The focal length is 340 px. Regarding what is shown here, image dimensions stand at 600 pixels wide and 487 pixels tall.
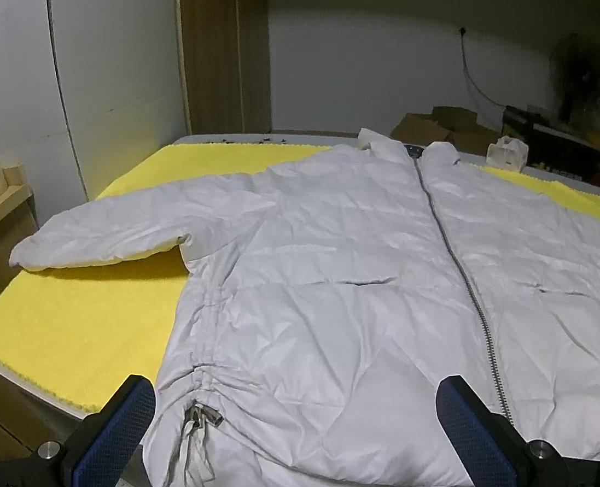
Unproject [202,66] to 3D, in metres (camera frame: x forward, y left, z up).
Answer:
(1.003, 0.327, 0.614)

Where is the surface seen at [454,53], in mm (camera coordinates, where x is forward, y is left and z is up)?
(1572, -886, 1124)

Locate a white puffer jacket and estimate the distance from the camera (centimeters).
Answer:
[357,306], 29.2 centimeters

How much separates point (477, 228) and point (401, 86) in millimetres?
1642

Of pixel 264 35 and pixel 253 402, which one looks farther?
pixel 264 35

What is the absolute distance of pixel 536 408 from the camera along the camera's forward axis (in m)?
0.20

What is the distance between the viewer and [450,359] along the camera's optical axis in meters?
0.24

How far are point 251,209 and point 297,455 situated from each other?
0.34m

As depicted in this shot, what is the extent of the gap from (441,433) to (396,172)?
18.14 inches

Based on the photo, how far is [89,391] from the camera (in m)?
0.24

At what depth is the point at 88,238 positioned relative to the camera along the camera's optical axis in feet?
1.29

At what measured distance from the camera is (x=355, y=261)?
34.8cm

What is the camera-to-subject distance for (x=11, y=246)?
1.756 feet

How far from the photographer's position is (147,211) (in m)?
0.47

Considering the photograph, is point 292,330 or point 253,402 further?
point 292,330

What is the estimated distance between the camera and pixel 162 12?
0.70 metres

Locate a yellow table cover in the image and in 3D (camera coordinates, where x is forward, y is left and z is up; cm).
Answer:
(83, 316), at (31.5, 24.4, -7.7)

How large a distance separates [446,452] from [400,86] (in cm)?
198.2

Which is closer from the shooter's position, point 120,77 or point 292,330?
point 292,330
